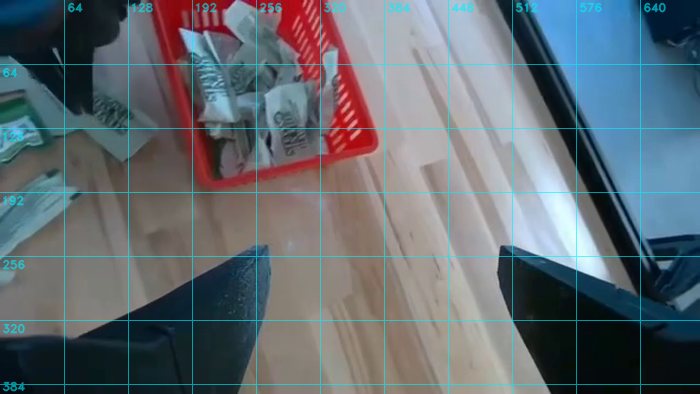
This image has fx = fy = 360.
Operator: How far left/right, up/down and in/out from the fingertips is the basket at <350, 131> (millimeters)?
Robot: left: 14 mm, then up: 11 mm, then forward: 161 mm
